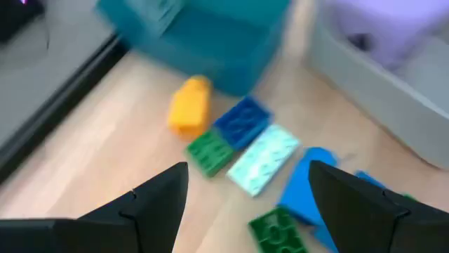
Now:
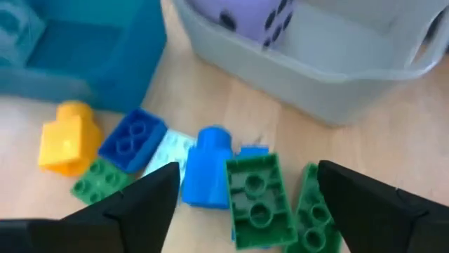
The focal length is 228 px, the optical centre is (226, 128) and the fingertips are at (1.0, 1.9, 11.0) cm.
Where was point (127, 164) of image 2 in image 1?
[235, 141]
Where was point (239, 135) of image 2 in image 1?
[333, 147]
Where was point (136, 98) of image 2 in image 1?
[248, 87]
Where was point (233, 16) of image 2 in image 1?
[376, 41]
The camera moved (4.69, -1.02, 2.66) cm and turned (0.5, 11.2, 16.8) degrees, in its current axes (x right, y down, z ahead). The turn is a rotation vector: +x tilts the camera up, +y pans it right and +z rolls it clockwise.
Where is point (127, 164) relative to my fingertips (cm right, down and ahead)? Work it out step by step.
Same point in image 1: (235, 141)
Lens distortion: small
With the camera's turn undone = (235, 141) rotated by (-0.5, -11.2, -16.8) degrees = (195, 146)
Parallax in x = 195 - 127 = 68 px
Pixels from centre = 195 - 226 = -31 px
Depth = (focal length × move right - pixels from centre × move ahead) / parallax = (228 × 4.69 - (-31) × 2.66) / 68 = (1069.32 - (-82.46)) / 68 = 1151.78 / 68 = 16.9 cm
Right of the camera = (x - centre x) × depth / focal length = (127 - 226) × 16.9 / 228 = -7.3 cm
Down from the camera = (y - centre y) × depth / focal length = (164 - 128) × 16.9 / 228 = 2.7 cm
From the fingertips = (right, down, depth) - fingertips = (-7.3, 2.7, 16.9) - (1.0, 1.9, 11.0) = (-8.3, 0.8, 5.9) cm
Is that point where the fingertips would close? no
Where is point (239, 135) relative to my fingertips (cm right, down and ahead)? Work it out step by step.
Same point in image 1: (333, 147)
Lens distortion: small
With the camera's turn undone = (333, 147) rotated by (-0.5, -11.2, -16.8) degrees = (284, 124)
Parallax in x = 284 - 239 = 45 px
Pixels from centre = 284 - 226 = 58 px
Depth = (focal length × move right - pixels from centre × move ahead) / parallax = (228 × 4.69 - 58 × 2.66) / 45 = (1069.32 - 154.28) / 45 = 915.04 / 45 = 20.3 cm
Right of the camera = (x - centre x) × depth / focal length = (239 - 226) × 20.3 / 228 = 1.2 cm
Down from the camera = (y - centre y) × depth / focal length = (135 - 128) × 20.3 / 228 = 0.6 cm
From the fingertips = (right, down, depth) - fingertips = (1.2, 0.6, 20.3) - (1.0, 1.9, 11.0) = (0.2, -1.3, 9.3) cm
Is that point where the fingertips would close? no
